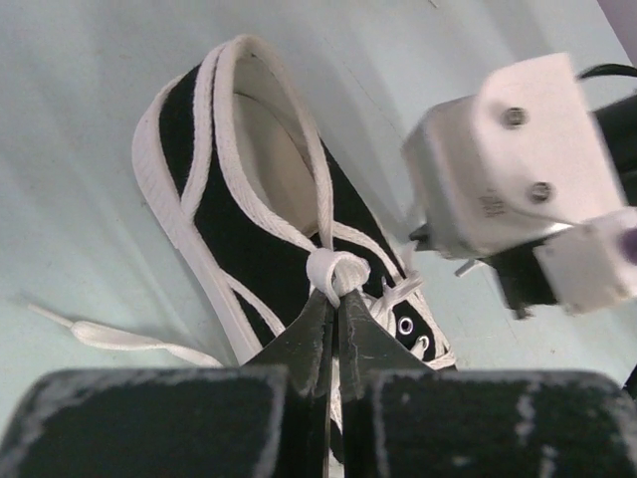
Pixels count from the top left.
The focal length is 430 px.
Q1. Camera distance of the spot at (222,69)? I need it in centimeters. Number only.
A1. 15.5

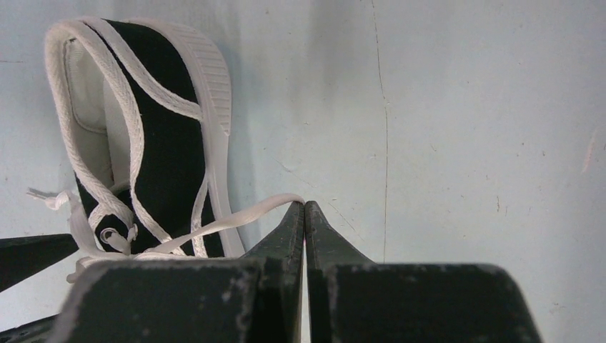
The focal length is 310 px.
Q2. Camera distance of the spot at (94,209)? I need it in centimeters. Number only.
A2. 15.9

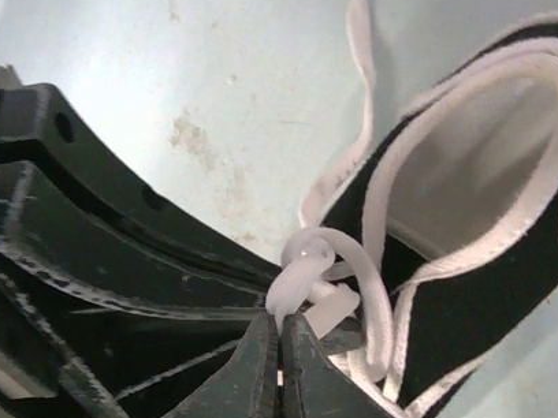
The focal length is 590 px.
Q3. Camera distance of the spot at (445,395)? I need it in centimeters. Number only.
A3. 19.6

